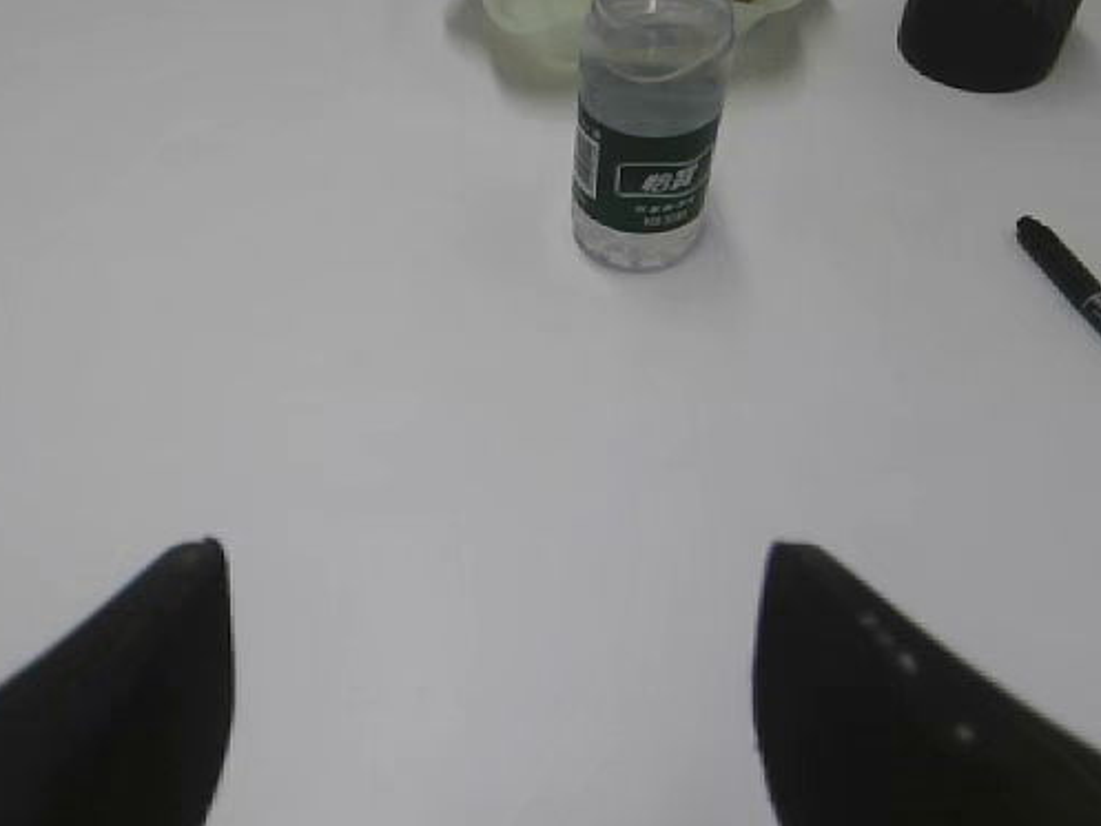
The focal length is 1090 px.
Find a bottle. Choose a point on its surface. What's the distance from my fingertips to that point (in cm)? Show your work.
Where the fingertips would meet: pixel (490, 651), depth ≈ 12.0 cm
Bottle: pixel (659, 29), depth ≈ 39.6 cm
Ahead = object depth − fingertip depth = 39.6 − 12.0 = 27.6 cm
Right of the fingertips ≈ 6.7 cm
Down from the fingertips ≈ -14.4 cm
Distance = √(ahead² + right² + down²) = √(27.6² + 6.7² + (-14.4)²) = 31.8 cm
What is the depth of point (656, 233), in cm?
46.3
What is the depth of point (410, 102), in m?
0.57
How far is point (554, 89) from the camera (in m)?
0.57
